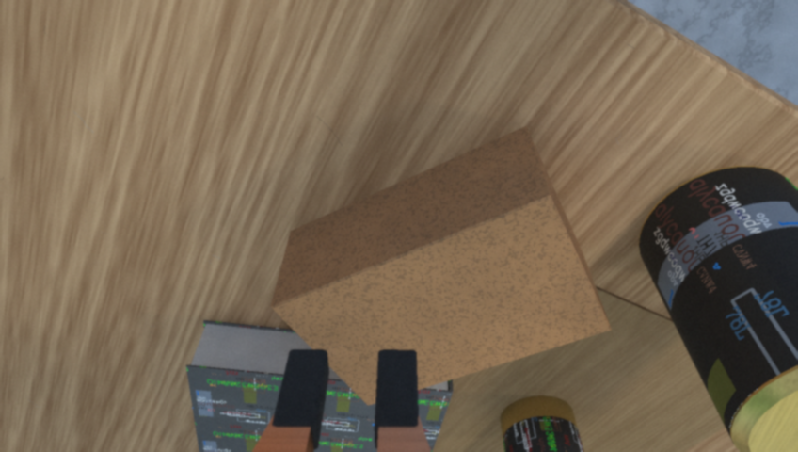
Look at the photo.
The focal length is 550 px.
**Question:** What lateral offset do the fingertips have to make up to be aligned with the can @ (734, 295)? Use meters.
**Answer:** Just about 0.134 meters to the right.

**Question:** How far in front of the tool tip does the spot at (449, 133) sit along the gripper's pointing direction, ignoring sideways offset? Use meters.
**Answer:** 0.148 meters.

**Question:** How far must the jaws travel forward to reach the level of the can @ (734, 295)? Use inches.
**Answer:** 3.2 inches.

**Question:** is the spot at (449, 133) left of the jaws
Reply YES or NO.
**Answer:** NO

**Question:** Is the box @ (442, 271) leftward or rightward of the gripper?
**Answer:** Right, as far as I can tell.

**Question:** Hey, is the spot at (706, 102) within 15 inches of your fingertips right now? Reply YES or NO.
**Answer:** YES

